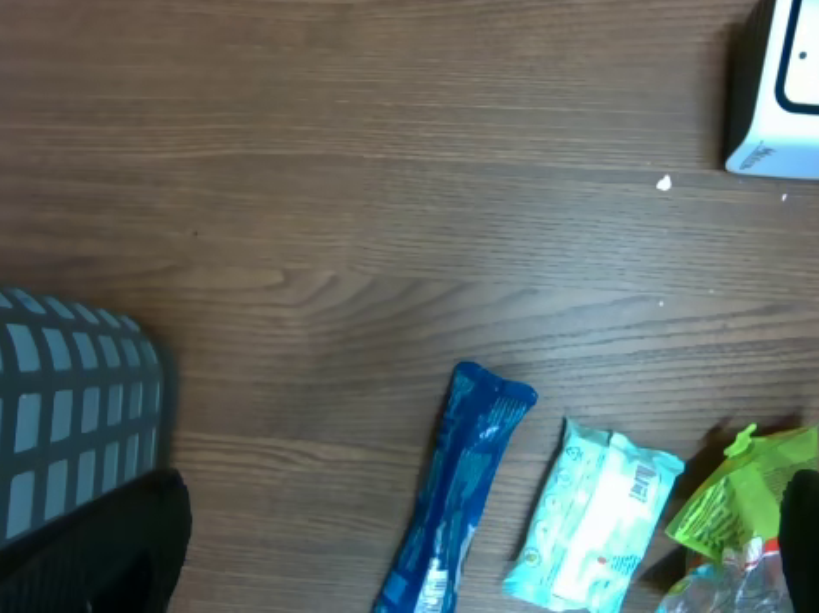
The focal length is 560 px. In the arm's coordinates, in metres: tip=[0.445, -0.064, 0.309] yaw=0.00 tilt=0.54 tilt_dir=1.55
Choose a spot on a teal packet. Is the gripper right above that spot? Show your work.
Teal packet: at (610, 480)
Spot straight below the gripper: (469, 389)
Gap right in the image: about 0.094 m
Gap up in the image: about -0.059 m
Image right, in the arm's axes = (cos(yaw), sin(yaw)) = (cos(0.00), sin(0.00)) = (1.000, 0.000)
Image up, in the arm's axes = (-sin(yaw), cos(yaw)) = (0.000, 1.000)
Move = gap right * image right + gap up * image up = 0.094 * (1.000, 0.000) + (-0.059) * (0.000, 1.000) = (0.094, -0.059) m
New position = tip + move = (0.445, -0.064) + (0.094, -0.059) = (0.539, -0.123) m
Distance to move = sqrt(0.094^2 + (-0.059)^2) = 0.111 m
Lined up (within 0.02 m)? 0.111 >= 0.02, so no
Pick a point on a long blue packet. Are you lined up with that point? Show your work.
Long blue packet: at (492, 402)
Spot straight below the gripper: (469, 389)
Gap right in the image: about 0.015 m
Gap up in the image: about -0.008 m
Image right, in the arm's axes = (cos(yaw), sin(yaw)) = (cos(0.00), sin(0.00)) = (1.000, 0.000)
Image up, in the arm's axes = (-sin(yaw), cos(yaw)) = (0.000, 1.000)
Move = gap right * image right + gap up * image up = 0.015 * (1.000, 0.000) + (-0.008) * (0.000, 1.000) = (0.015, -0.008) m
New position = tip + move = (0.445, -0.064) + (0.015, -0.008) = (0.460, -0.072) m
Distance to move = sqrt(0.015^2 + (-0.008)^2) = 0.017 m
Lined up (within 0.02 m)? 0.017 < 0.02, so yes
